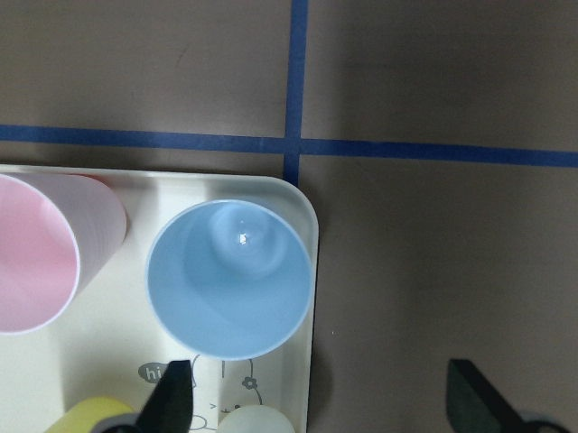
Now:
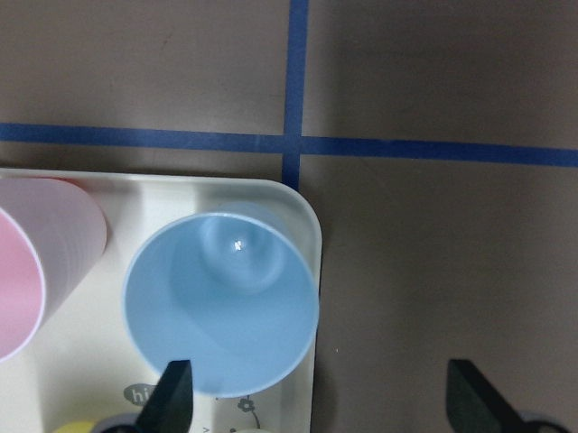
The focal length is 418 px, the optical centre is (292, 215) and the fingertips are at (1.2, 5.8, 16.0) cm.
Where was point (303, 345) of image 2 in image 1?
[300, 316]
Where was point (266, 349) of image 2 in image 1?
[268, 323]
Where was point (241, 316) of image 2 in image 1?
[246, 296]
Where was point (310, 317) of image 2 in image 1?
[306, 293]
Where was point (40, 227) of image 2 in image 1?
[71, 214]
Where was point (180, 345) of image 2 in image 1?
[193, 320]
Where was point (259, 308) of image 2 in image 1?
[262, 290]
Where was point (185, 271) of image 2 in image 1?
[197, 256]
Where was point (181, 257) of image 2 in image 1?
[194, 244]
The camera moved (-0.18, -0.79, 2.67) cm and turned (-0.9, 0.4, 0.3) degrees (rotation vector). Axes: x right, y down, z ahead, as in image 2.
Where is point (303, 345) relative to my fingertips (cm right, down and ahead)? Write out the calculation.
Match in image 1: (300, 316)
Lens distortion: small
Corrected for the turn = (300, 316) rotated by (0.9, -0.4, -0.3) degrees = (298, 309)
Disparity in y = 309 - 345 = -36 px
Pixels from centre = 309 - 215 = 94 px
Depth = (focal length * move down - pixels from centre * move ahead) / disparity = (418 * (-0.79) - 94 * 2.67) / (-36) = (-330.22 - 250.98) / (-36) = -581.2 / (-36) = 16.1 cm
Right of the camera = (x - centre x) * depth / focal length = (303 - 292) * 16.1 / 418 = 0.4 cm
Down from the camera = (y - centre y) * depth / focal length = (345 - 215) * 16.1 / 418 = 5.0 cm
Offset = (right, down, depth) - fingertips = (0.4, 5.0, 16.1) - (1.2, 5.8, 16.0) = (-0.8, -0.8, 0.1) cm
Between the fingers? yes
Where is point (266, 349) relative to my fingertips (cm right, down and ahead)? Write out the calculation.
Match in image 1: (268, 323)
Lens distortion: small
Corrected for the turn = (268, 323) rotated by (0.9, -0.4, -0.3) degrees = (266, 316)
Disparity in y = 316 - 349 = -33 px
Pixels from centre = 316 - 215 = 101 px
Depth = (focal length * move down - pixels from centre * move ahead) / disparity = (418 * (-0.79) - 101 * 2.67) / (-33) = (-330.22 - 269.67) / (-33) = -599.89 / (-33) = 18.2 cm
Right of the camera = (x - centre x) * depth / focal length = (266 - 292) * 18.2 / 418 = -1.1 cm
Down from the camera = (y - centre y) * depth / focal length = (349 - 215) * 18.2 / 418 = 5.8 cm
Offset = (right, down, depth) - fingertips = (-1.1, 5.8, 18.2) - (1.2, 5.8, 16.0) = (-2.3, 0.0, 2.2) cm
Between the fingers? no
